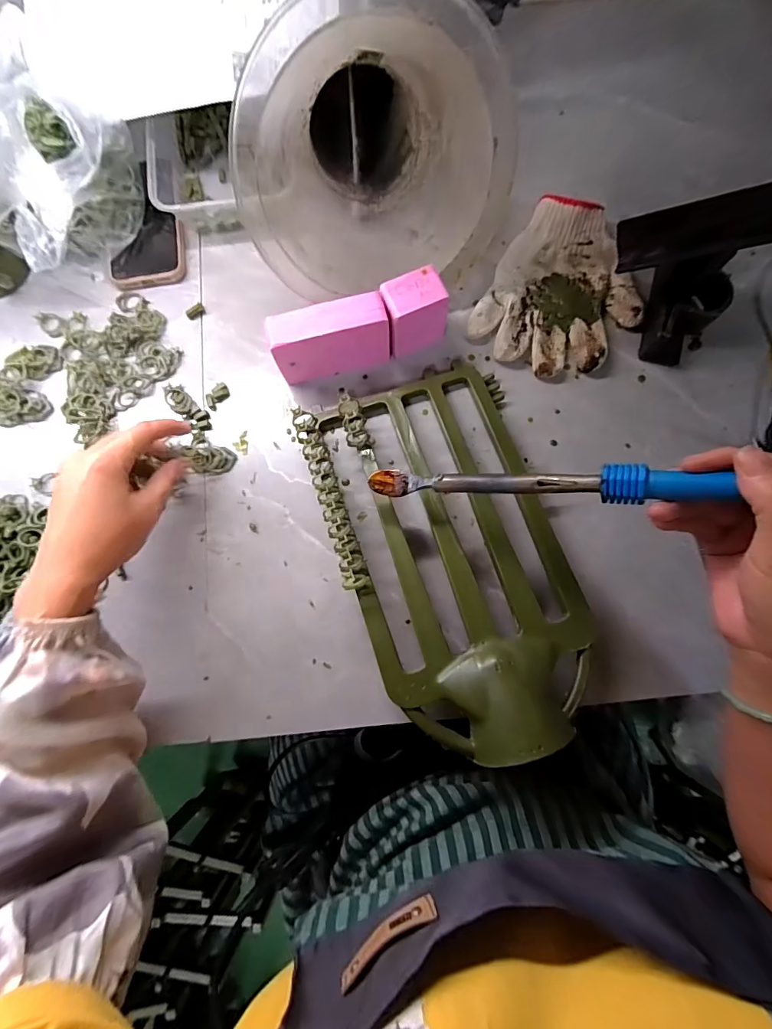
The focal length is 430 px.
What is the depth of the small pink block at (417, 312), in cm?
41.6
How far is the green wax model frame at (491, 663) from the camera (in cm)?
37.0
